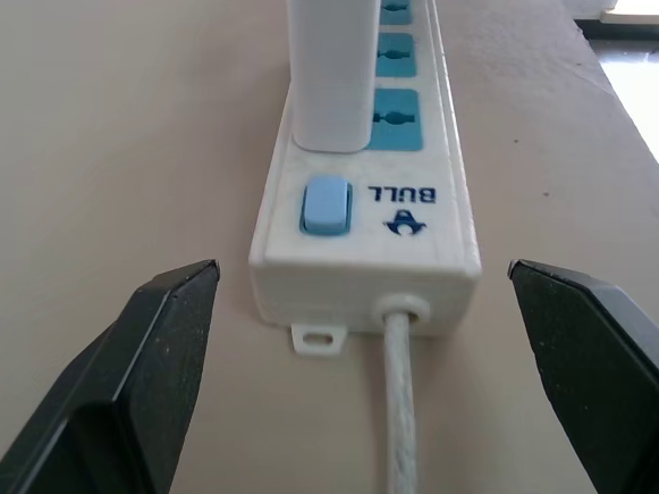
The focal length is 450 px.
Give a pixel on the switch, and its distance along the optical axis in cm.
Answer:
[326, 204], 11.4 cm

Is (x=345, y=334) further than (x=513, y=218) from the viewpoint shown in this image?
No

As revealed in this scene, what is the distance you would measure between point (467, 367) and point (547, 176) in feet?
0.293

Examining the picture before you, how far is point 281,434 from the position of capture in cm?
11.3

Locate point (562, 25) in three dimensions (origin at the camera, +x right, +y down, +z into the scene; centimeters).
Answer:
(13.0, -12.5, 25.0)

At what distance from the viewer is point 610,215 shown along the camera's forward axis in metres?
0.161

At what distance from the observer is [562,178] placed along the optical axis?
0.172 m

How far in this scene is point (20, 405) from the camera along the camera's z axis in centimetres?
11.8

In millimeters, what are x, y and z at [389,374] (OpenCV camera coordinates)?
(15, 32, 113)

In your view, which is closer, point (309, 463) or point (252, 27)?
point (309, 463)

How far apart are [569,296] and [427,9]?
0.151 metres

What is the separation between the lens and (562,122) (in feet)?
0.638

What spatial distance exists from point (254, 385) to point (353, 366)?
2.8cm

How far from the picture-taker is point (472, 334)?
5.21 inches

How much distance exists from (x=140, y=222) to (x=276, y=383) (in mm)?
80

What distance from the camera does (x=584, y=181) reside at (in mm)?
172

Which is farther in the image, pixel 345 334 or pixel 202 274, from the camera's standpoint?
pixel 345 334

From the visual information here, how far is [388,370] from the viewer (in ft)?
0.373
